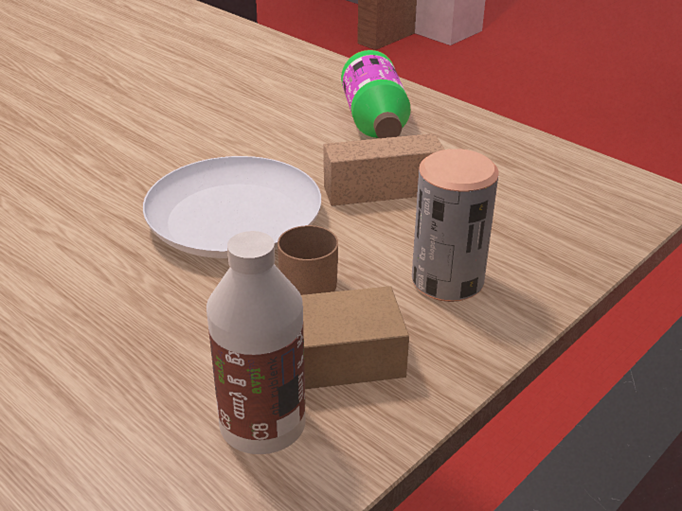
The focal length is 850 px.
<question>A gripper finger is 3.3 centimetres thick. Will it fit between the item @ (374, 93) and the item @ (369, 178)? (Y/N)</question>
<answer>Y</answer>
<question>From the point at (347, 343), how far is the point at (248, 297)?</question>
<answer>roughly 12.5 centimetres</answer>
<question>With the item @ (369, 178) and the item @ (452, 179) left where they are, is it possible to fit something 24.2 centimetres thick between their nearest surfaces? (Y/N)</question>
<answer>N</answer>
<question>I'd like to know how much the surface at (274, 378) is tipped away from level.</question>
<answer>roughly 90 deg</answer>
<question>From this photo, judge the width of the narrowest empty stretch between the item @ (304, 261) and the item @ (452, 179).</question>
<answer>roughly 6.7 centimetres</answer>
